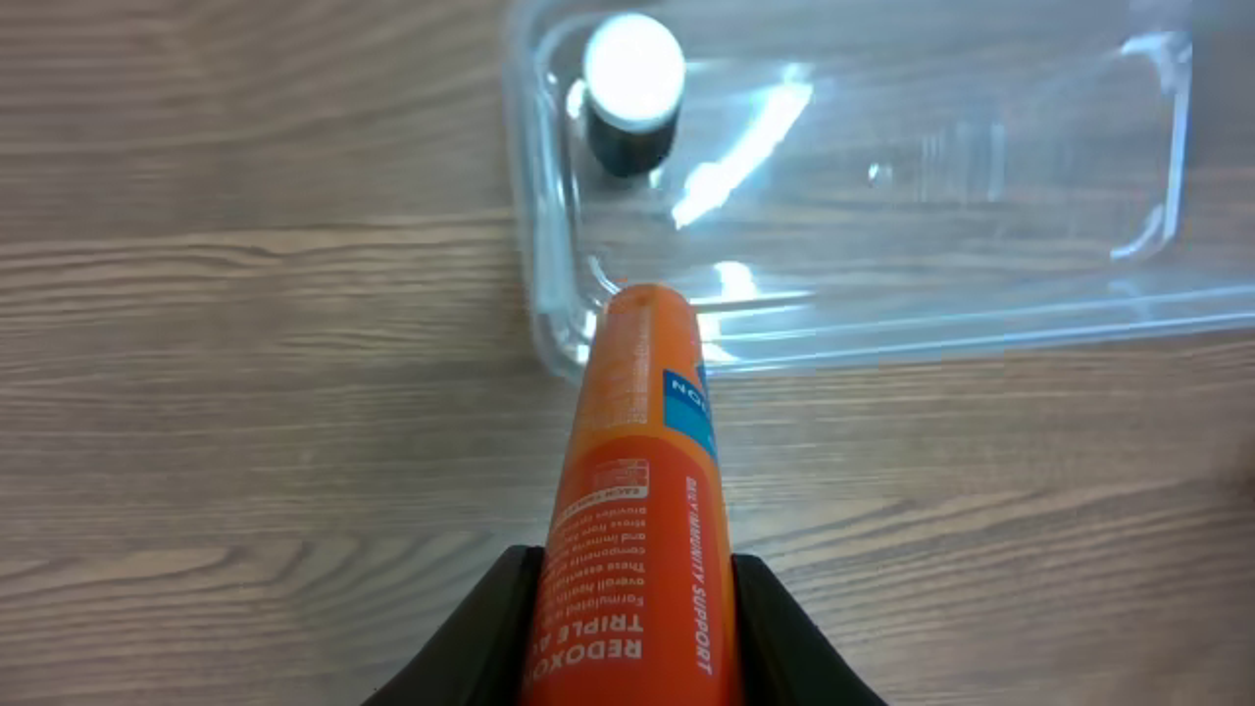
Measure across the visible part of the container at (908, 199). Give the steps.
Actual size ≈ 32.4 cm
Opposite edges: (516, 188), (1180, 179)
Size in pixels = √((1180 - 516)² + (188 - 179)²) = 664 px
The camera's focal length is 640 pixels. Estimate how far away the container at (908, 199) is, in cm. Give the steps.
Depth = focal length × actual size / size in pixels = 640 × 32.4 / 664 = 31.2 cm
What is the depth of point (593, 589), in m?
0.072
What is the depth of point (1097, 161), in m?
0.306
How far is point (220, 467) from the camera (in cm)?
32.2
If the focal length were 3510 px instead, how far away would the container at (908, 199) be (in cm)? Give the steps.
Depth = focal length × actual size / size in pixels = 3510 × 32.4 / 664 = 171.3 cm
